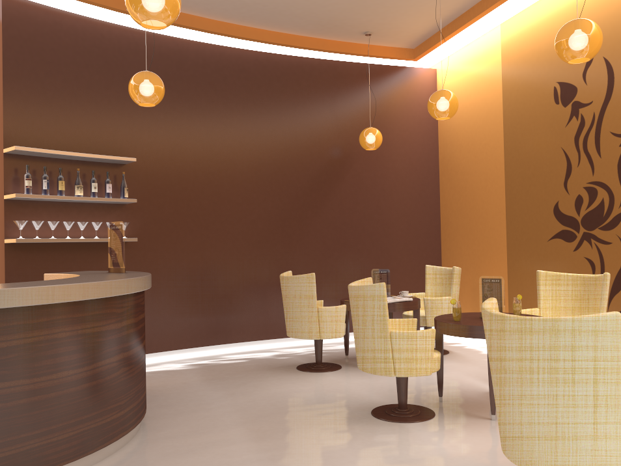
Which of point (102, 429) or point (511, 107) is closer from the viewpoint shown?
point (102, 429)

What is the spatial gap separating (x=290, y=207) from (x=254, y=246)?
0.72m

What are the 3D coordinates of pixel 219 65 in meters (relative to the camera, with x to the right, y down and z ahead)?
(-1.13, -2.08, 7.15)

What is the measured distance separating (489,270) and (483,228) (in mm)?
533

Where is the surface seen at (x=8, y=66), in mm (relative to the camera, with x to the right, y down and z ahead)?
(-2933, -1613, 5572)

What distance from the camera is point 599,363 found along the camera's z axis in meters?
2.14

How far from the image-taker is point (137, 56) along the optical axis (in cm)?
655

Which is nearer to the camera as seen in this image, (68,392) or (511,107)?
(68,392)

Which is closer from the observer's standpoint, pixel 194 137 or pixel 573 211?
pixel 573 211

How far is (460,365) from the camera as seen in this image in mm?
6054

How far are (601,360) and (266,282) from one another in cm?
548

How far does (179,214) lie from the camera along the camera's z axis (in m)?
6.80

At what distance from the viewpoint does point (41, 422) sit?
122 inches

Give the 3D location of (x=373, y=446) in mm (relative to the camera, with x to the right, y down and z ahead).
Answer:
(404, 1357, 3676)

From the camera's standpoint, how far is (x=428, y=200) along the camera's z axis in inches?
325

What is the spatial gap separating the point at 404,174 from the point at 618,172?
3255 mm

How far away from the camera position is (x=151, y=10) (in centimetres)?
302

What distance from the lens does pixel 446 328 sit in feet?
14.4

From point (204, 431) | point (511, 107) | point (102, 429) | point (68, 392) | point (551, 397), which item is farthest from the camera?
point (511, 107)

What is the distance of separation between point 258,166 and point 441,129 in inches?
108

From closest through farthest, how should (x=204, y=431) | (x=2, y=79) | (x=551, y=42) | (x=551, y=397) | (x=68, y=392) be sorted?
(x=551, y=397) → (x=68, y=392) → (x=204, y=431) → (x=2, y=79) → (x=551, y=42)

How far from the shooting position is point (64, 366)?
3224 millimetres

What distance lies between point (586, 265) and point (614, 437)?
3846 mm
